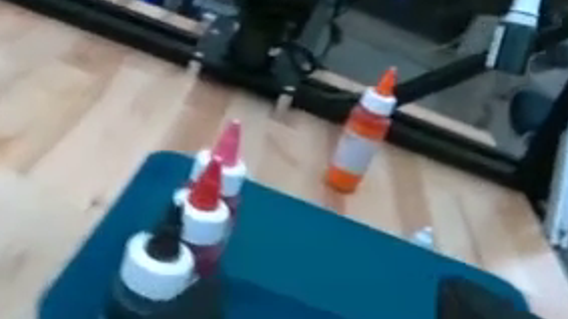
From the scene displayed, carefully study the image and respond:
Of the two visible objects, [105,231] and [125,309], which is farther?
[105,231]

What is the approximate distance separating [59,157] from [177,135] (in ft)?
0.429

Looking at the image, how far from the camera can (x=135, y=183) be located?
0.372 meters

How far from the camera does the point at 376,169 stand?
2.271ft

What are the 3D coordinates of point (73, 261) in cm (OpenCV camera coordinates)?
(-9.5, 4.6, 29.0)

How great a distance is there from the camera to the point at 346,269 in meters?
0.429

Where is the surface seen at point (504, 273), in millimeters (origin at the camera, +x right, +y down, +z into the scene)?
(199, 104, 585)

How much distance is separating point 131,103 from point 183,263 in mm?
385

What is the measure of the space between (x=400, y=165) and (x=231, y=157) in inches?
16.15

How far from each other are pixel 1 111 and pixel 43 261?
0.188m

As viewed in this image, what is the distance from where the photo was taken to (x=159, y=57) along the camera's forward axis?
75.4 cm

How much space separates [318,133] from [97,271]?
1.438ft

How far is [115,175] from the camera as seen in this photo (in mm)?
498

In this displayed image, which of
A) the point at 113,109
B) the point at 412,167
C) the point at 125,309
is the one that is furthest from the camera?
the point at 412,167

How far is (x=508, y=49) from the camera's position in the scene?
31.6 cm

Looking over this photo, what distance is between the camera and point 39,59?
635 mm

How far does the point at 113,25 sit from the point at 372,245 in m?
0.464

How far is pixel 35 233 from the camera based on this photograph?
403mm

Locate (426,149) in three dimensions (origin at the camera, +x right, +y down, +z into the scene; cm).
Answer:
(16.9, -1.1, 77.9)

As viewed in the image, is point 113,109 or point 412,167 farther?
point 412,167

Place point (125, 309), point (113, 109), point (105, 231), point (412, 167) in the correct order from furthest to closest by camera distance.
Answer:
point (412, 167) → point (113, 109) → point (105, 231) → point (125, 309)

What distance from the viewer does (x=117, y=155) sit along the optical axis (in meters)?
0.524
